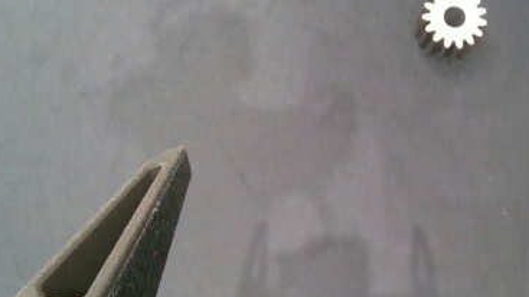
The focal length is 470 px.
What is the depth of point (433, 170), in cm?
31.9
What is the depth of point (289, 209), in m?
0.313
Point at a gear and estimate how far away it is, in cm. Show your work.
Location: (450, 22)
Edges: (422, 12), (482, 34)
Span in pixels = sqrt((482 - 422)^2 + (34 - 12)^2) = 64 px
Real span ≈ 4.1 cm
Distance from the camera = focal length * real span / span in pixels = 470 * 4.1 / 64 = 30.1 cm
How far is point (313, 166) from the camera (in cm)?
31.6
